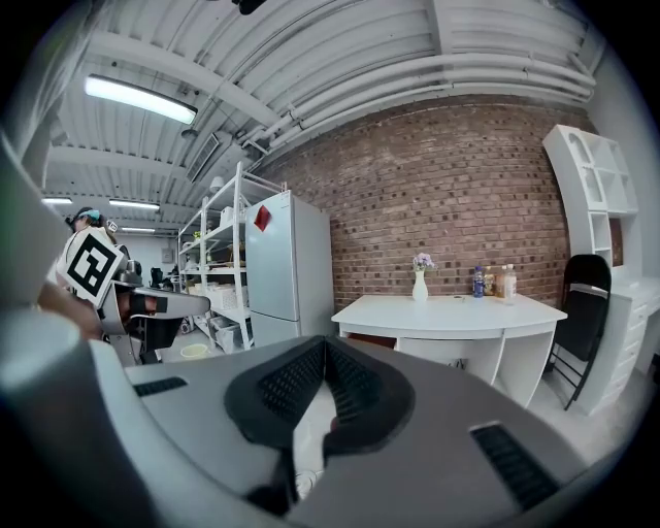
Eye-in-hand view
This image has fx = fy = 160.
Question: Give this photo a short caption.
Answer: Robot gripper facing a desk and brick wall

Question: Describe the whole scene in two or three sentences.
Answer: A wide fisheye view shows a room with a brick wall, a white ceiling with pipes, and a white desk holding a vase of flowers and some bottles. A pale fridge and white shelving stand to the left of the desk, and a black folding chair is to the right. Dark gripper jaws fill the foreground, and a person is partly visible at the left near another device with a black and white marker.

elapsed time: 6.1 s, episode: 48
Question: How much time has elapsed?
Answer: 6.1 s

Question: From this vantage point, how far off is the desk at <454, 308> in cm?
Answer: 71.0 cm

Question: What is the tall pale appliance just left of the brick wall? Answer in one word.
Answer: Fridge

